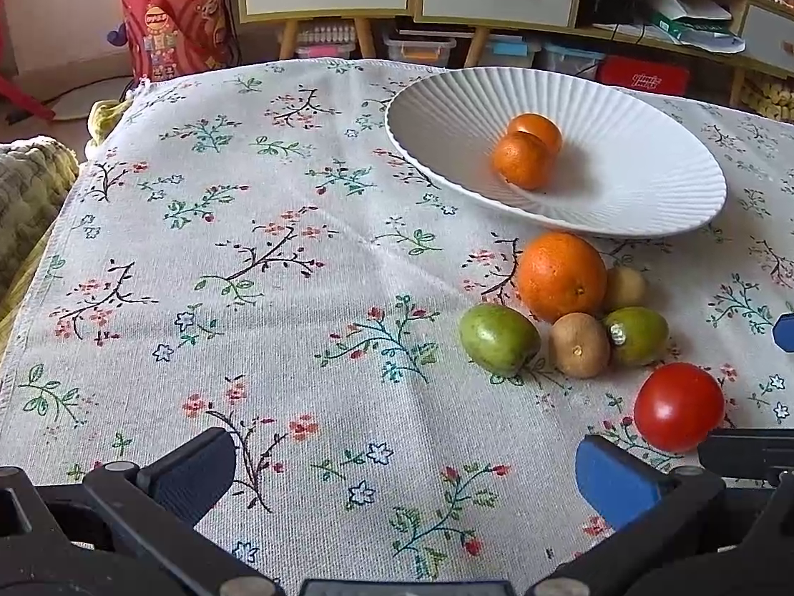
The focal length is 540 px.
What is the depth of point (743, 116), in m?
0.50
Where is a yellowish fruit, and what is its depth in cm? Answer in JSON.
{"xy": [579, 338], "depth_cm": 20.9}
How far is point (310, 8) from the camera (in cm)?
102.2
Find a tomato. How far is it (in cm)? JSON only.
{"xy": [678, 406], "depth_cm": 17.9}
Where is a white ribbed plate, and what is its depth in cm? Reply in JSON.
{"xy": [630, 174], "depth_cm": 31.8}
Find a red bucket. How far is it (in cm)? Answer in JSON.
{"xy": [173, 6], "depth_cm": 95.0}
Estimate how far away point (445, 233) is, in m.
0.28
